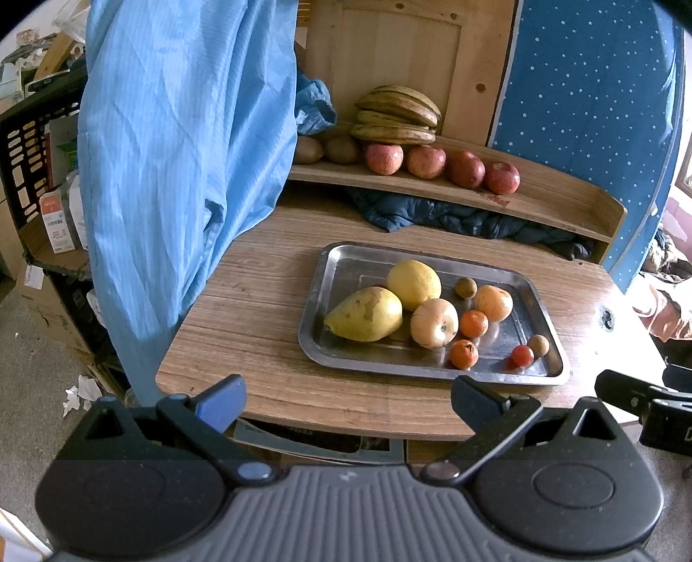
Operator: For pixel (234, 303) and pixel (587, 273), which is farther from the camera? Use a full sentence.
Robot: Between pixel (587, 273) and pixel (234, 303), the one that lies farther from the camera is pixel (587, 273).
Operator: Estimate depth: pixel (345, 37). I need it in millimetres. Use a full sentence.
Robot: Measured from the camera, pixel (345, 37) is 415 mm away.
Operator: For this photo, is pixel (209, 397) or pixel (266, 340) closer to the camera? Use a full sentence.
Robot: Of pixel (209, 397) and pixel (266, 340), nearest the camera position is pixel (209, 397).
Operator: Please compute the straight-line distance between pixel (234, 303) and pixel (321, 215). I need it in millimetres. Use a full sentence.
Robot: A straight line from pixel (234, 303) to pixel (321, 215) would be 238 mm long.
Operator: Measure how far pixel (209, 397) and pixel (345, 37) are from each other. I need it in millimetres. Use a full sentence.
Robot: The actual distance between pixel (209, 397) and pixel (345, 37) is close to 580 mm.
